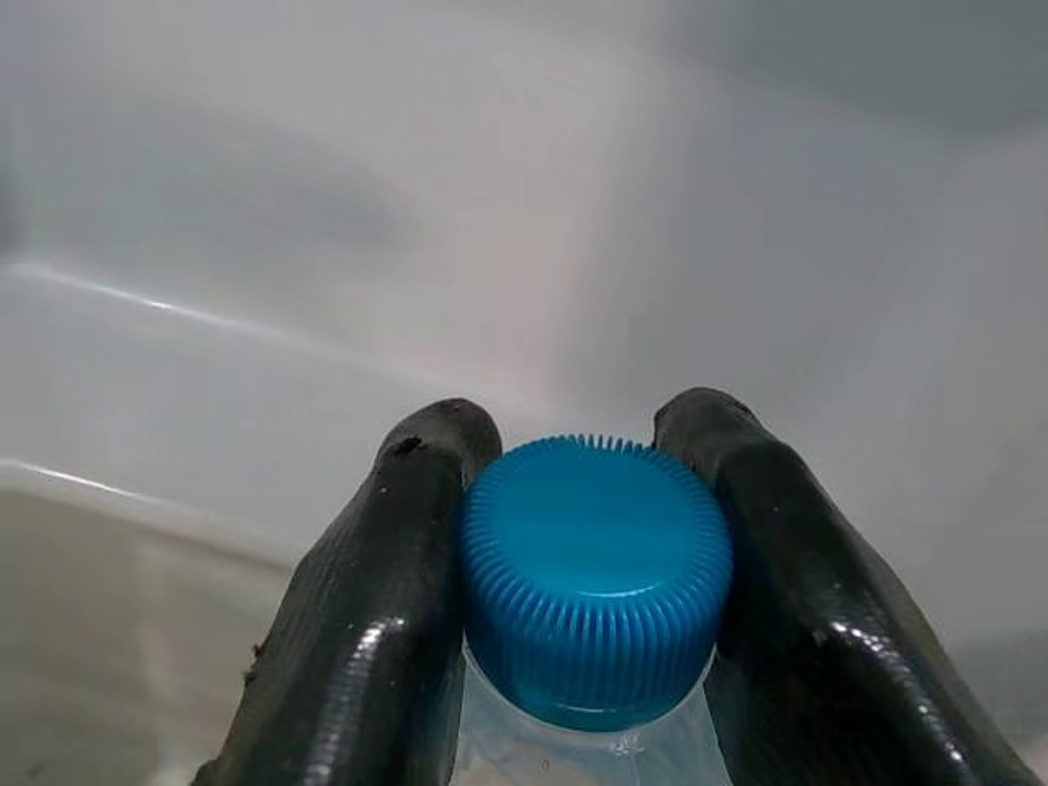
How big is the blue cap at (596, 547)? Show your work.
Actual size ≈ 3.1 cm
Edge pixels: (596, 439), (596, 731)
Size in pixels = 731 − 439 = 292 px
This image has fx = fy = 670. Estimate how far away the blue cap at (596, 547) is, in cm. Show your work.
Distance from the camera = focal length × actual size / size in pixels = 670 × 3.1 / 292 = 7.1 cm
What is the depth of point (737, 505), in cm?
7.0
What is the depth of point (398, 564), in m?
0.061
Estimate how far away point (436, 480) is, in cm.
7.2
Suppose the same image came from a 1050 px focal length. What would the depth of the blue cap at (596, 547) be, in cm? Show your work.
Distance from the camera = focal length × actual size / size in pixels = 1050 × 3.1 / 292 = 11.1 cm
